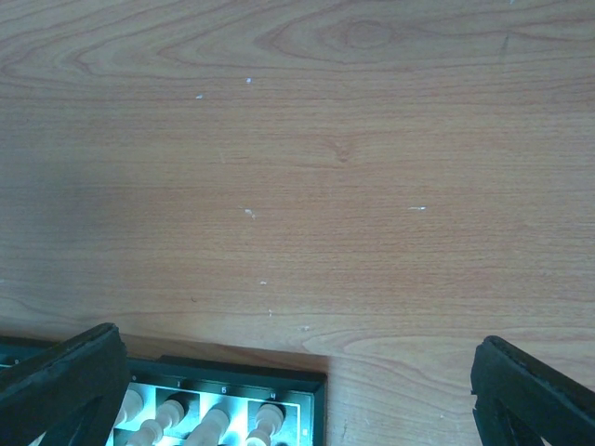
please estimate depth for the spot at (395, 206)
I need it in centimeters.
approximately 21.8 cm

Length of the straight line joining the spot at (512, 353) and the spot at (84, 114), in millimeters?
approximately 292 mm

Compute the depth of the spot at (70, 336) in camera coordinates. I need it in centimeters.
approximately 26.8 cm

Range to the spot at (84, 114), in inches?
approximately 10.3 in

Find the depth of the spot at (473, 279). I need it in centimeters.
approximately 21.0 cm

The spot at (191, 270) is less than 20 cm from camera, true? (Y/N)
N

